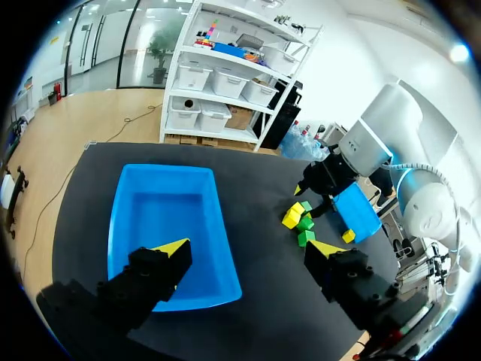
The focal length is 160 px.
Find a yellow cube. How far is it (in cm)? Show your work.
Position in the image: (291, 219)
Edges: (286, 226), (296, 211)
Apparent size = √((296 − 286)² + (226 − 211)²) = 18 px
True size ≈ 4.3 cm
Distance = focal length × true size ÷ apparent size = 160 × 4.3 ÷ 18 = 38.2 cm
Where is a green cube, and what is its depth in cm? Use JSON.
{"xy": [306, 236], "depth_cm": 32.9}
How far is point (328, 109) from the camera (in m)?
2.19
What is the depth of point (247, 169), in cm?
45.0
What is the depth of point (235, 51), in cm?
99.7
